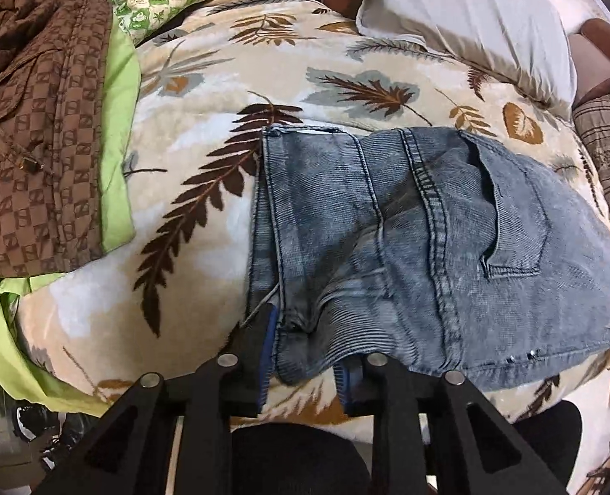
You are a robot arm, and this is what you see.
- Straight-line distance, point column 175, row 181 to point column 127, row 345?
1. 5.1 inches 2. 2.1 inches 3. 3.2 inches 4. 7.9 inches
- 1. 5.1 inches
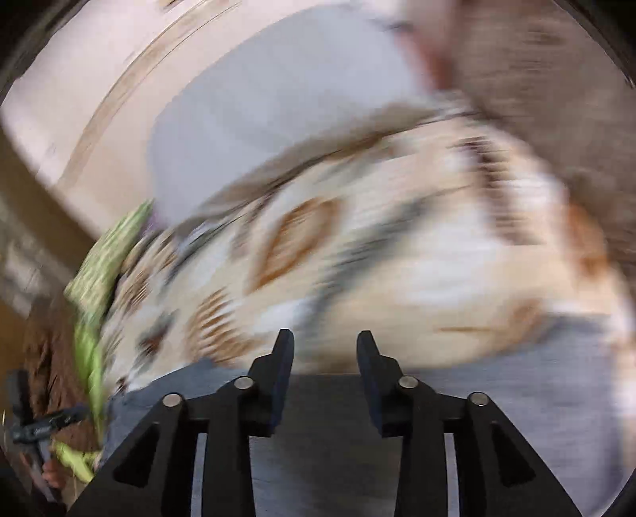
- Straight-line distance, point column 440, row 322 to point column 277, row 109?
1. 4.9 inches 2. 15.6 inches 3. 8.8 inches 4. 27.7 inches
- 2. 15.6 inches
